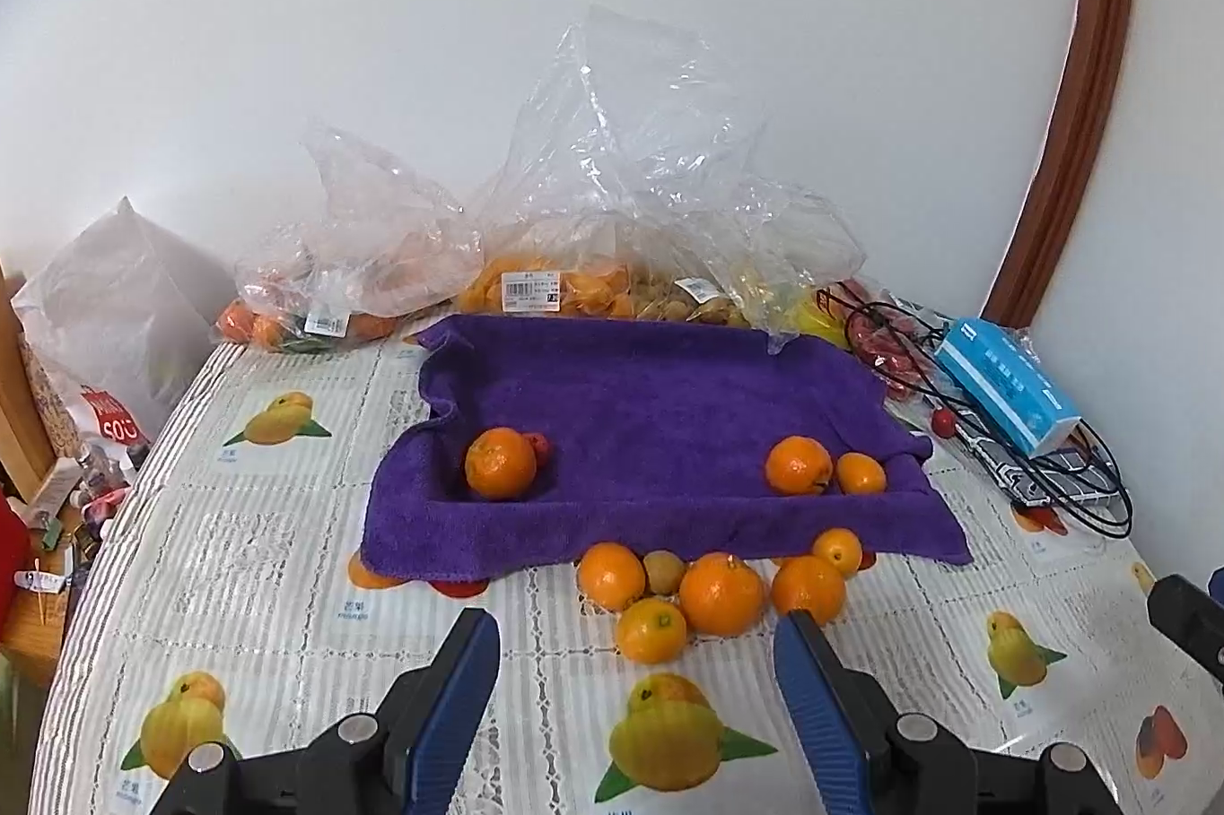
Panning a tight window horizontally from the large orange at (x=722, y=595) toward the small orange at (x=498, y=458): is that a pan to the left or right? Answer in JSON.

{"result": "left"}

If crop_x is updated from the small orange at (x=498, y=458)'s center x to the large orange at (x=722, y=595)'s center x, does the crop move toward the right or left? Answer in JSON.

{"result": "right"}

